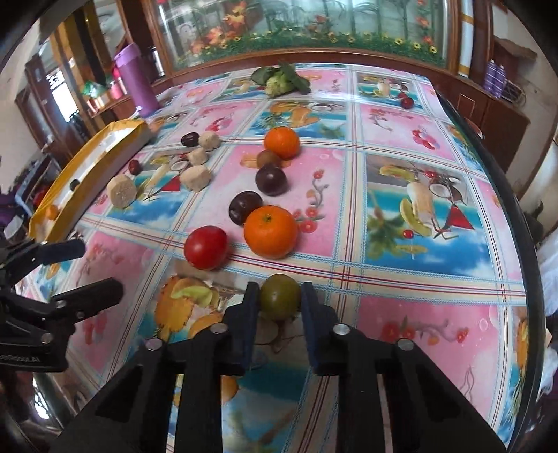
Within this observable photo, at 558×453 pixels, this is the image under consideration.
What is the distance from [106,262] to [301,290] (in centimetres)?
19.5

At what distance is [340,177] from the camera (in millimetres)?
184

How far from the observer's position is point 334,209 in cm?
16.4

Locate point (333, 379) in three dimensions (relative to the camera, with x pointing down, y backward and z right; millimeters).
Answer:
(82, -96, 31)

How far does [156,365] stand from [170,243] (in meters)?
0.130

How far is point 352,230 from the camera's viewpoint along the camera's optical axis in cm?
15.0

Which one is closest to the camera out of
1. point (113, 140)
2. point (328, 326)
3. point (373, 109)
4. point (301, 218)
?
point (328, 326)

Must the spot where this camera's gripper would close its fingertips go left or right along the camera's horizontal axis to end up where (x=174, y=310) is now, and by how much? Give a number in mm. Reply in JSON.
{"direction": "left", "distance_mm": 73}

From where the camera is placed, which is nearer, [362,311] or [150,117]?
[362,311]

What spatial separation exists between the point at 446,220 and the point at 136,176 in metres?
0.362

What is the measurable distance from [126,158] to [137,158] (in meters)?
0.022

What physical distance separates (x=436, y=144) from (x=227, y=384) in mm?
325

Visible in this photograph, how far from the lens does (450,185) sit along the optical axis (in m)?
0.161

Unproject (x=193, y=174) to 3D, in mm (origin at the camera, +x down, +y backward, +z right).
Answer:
(-56, -190, -80)

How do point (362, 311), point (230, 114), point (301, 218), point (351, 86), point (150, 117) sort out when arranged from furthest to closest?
point (150, 117) > point (351, 86) > point (230, 114) > point (301, 218) > point (362, 311)

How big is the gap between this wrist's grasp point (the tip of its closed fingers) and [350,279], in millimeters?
46

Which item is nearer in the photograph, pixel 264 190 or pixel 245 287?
pixel 245 287

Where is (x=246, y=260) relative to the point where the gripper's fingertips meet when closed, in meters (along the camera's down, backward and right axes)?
(-0.017, -0.020, -0.023)

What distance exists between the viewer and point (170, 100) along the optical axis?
460mm

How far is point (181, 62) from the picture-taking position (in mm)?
1013

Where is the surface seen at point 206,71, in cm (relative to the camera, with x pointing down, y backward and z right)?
(-102.3, -101.9, -44.5)

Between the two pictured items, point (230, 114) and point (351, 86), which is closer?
point (230, 114)

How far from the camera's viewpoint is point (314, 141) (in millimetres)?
221

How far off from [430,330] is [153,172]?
326 mm

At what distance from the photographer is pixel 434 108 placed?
0.263 m

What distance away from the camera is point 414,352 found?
5.8 cm

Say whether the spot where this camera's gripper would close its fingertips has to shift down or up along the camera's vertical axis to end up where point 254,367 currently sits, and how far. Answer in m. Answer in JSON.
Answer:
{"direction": "down", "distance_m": 0.041}
